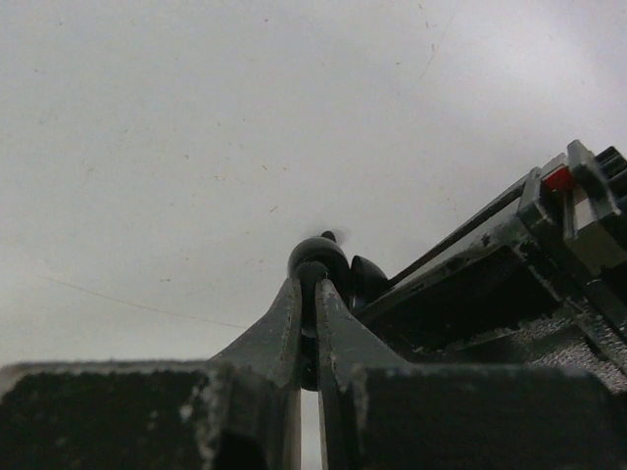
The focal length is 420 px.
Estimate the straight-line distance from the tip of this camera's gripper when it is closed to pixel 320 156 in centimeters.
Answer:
23.1

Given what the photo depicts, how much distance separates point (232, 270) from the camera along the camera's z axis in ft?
1.237

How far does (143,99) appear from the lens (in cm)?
30.4

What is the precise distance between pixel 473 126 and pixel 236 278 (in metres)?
0.265

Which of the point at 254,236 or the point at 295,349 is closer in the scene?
the point at 295,349

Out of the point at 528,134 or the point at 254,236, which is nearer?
the point at 254,236

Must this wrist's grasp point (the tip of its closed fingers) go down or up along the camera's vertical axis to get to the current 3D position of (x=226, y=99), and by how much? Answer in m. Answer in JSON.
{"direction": "up", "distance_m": 0.122}

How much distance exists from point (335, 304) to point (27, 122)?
284mm

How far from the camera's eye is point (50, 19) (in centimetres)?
27.0

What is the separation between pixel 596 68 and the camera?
0.422m

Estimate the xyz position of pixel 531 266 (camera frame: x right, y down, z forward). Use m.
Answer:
(0.049, 0.007, 0.095)

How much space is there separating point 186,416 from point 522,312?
0.097 metres

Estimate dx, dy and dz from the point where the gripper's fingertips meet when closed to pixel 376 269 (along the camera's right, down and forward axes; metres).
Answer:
(0.025, -0.005, 0.009)

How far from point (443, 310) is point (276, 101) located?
0.259 metres

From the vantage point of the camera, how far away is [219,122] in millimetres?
327

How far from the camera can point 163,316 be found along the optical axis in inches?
14.64

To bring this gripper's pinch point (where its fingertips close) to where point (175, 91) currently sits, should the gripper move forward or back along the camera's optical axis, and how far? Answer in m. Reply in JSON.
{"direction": "forward", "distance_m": 0.160}

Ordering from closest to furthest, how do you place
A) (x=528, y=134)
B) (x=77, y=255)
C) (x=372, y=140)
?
(x=77, y=255) → (x=372, y=140) → (x=528, y=134)

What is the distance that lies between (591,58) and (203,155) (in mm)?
389

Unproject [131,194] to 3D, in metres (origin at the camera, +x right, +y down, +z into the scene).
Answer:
(-0.141, -0.032, 0.326)

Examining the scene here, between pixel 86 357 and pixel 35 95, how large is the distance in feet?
0.714

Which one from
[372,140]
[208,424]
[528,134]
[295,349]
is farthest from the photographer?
[528,134]

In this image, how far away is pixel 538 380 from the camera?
3.4 centimetres

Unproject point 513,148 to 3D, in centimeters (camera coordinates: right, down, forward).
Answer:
(20.3, -8.8, 42.6)

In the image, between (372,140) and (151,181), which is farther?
(372,140)

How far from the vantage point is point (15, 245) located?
12.29 inches

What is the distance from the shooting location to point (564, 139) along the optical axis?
443 mm
